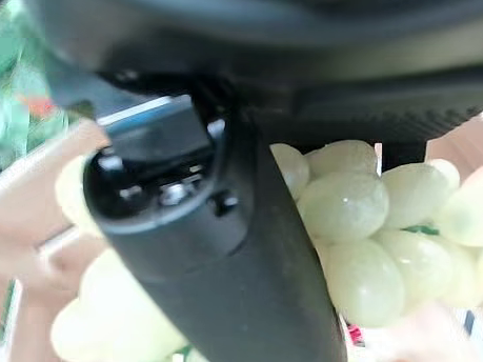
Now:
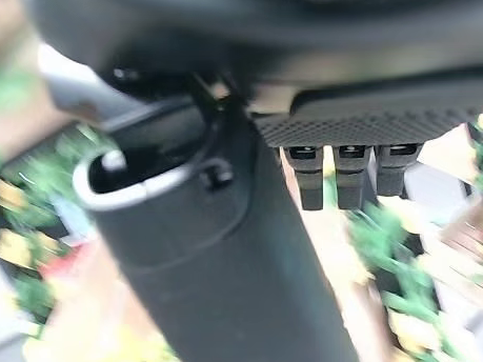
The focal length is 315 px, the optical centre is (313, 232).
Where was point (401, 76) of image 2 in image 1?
on the gripper
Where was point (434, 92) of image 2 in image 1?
on the gripper
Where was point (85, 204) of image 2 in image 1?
moved
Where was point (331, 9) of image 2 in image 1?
on the gripper
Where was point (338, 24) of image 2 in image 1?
on the gripper
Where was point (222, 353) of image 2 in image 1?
on the gripper
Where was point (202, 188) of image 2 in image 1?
moved
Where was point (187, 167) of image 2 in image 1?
moved
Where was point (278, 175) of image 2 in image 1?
on the gripper
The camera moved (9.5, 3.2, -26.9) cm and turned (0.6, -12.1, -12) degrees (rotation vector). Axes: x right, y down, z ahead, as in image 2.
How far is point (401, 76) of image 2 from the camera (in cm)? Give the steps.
Same point in image 1: it moves with the camera, so can't triangulate
Depth ≈ 5.1 cm
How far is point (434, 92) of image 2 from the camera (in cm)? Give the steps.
Same point in image 1: it moves with the camera, so can't triangulate
Depth ≈ 5.4 cm
